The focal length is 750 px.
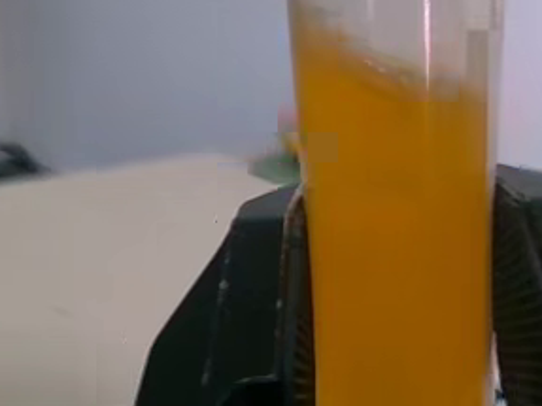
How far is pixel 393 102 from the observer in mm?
77

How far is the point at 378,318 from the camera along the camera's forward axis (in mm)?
86

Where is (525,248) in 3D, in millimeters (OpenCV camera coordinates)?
(27, 5, 76)

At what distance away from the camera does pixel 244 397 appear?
65 mm

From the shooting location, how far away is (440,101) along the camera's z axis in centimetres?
7.7

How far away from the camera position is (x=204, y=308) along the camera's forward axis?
0.072 meters

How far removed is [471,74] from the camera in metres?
0.078

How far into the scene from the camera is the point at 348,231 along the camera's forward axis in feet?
0.269

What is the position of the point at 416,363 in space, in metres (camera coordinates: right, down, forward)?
(0.017, 0.019, 0.087)

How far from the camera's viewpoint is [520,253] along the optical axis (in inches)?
3.08

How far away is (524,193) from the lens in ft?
0.278

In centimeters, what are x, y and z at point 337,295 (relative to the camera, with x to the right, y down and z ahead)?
(0.8, 1.1, 8.6)
